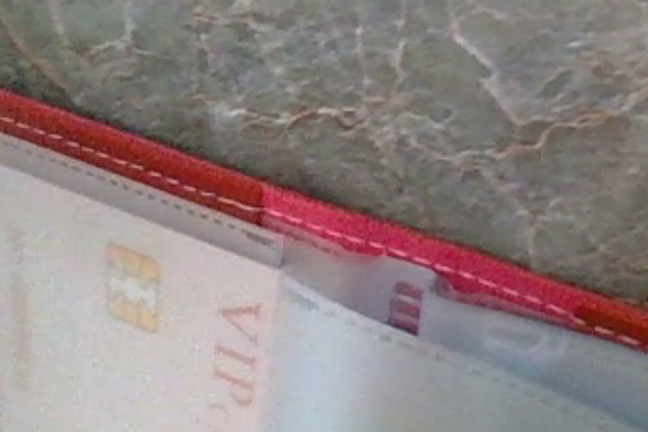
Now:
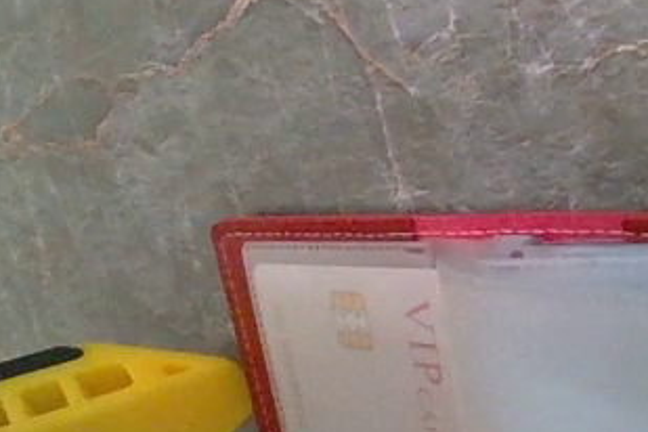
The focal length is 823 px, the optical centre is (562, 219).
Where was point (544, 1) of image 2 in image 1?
[238, 34]
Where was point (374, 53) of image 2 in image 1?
[31, 45]
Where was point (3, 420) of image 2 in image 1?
out of view
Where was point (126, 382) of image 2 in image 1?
out of view
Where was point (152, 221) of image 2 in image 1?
out of view
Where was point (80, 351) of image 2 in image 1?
out of view
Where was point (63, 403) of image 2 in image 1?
out of view
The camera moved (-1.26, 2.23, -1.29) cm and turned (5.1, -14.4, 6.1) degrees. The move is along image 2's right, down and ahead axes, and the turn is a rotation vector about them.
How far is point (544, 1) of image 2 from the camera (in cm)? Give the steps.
Match in image 1: (238, 34)
Lens distortion: small
Corrected for the turn = (238, 34) rotated by (-5.1, 14.4, -6.1) degrees = (450, 141)
Disparity in y = 141 − 1 = 140 px
Pixels from centre = 141 − 219 = -78 px
Depth = (focal length × move down − pixels from centre × move ahead) / disparity = (823 × 2.23 − (-78) × (-1.29)) / 140 = (1835.29 − 100.62) / 140 = 1734.67 / 140 = 12.4 cm
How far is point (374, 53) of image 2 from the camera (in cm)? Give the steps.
Match in image 1: (31, 45)
Lens distortion: too large to triangulate
Depth by eye ≈ 14.5 cm
